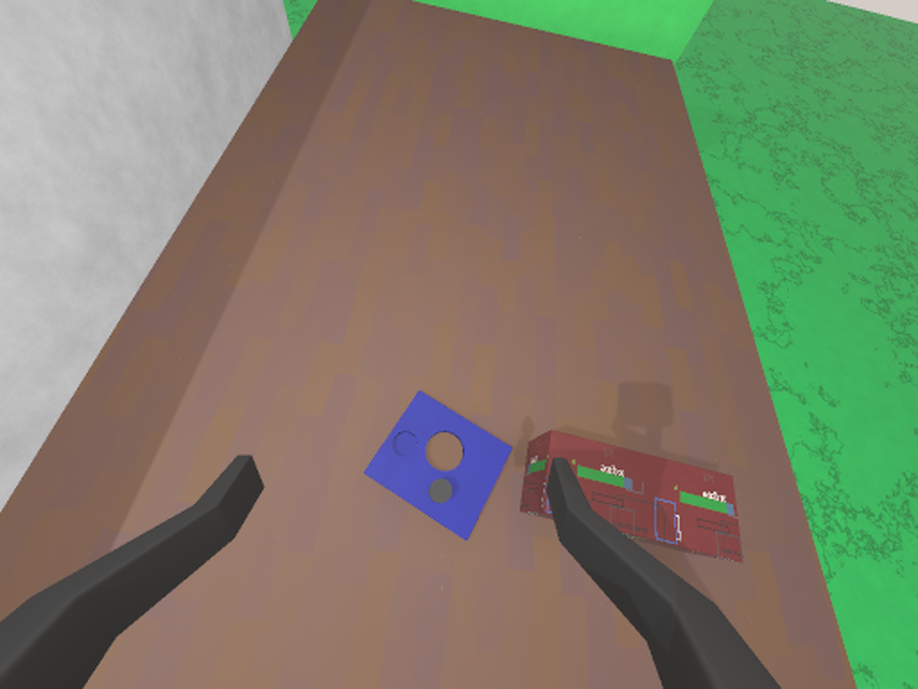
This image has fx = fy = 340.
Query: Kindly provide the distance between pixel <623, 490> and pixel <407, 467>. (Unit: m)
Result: 0.21 m.
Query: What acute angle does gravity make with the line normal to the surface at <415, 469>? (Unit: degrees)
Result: 0°.
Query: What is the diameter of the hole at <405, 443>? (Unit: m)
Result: 0.03 m.
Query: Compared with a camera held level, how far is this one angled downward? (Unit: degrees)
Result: 64°.
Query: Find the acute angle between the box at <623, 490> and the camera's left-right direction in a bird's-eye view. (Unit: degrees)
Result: 13°.
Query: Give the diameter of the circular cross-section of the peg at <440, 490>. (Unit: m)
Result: 0.02 m.
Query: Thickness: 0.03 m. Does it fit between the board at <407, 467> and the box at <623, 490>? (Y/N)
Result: N.
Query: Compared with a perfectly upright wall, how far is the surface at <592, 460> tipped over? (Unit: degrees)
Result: 90°.
